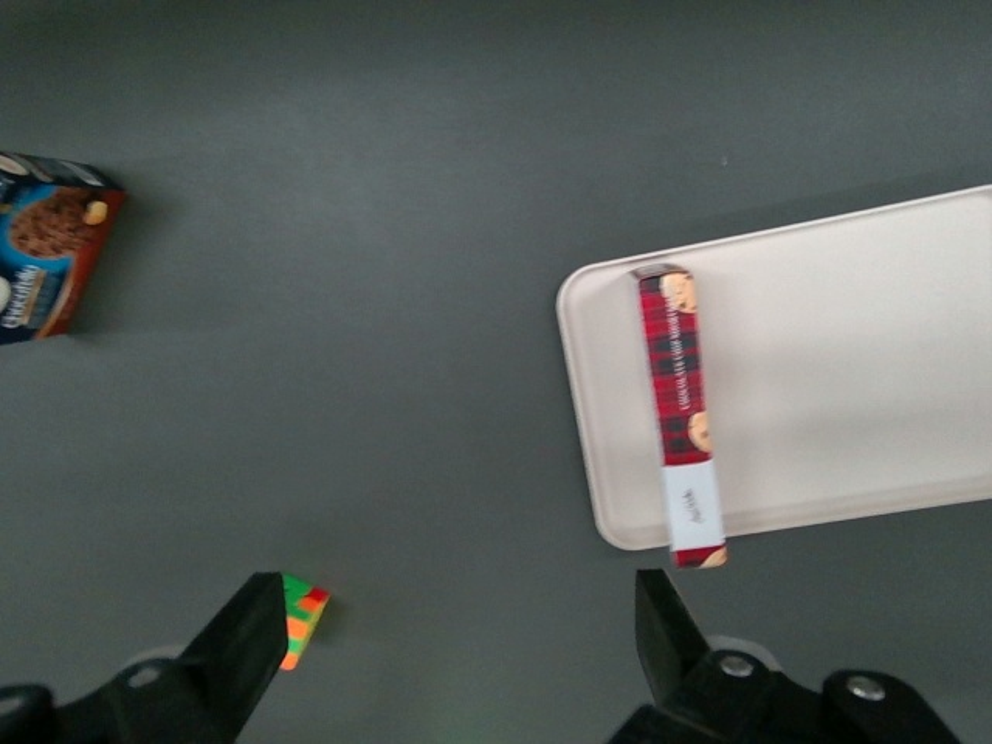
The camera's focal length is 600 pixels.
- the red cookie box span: 23 cm
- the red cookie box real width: 3 cm
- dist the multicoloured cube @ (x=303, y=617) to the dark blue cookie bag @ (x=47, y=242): 39 cm
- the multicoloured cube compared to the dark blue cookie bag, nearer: The dark blue cookie bag
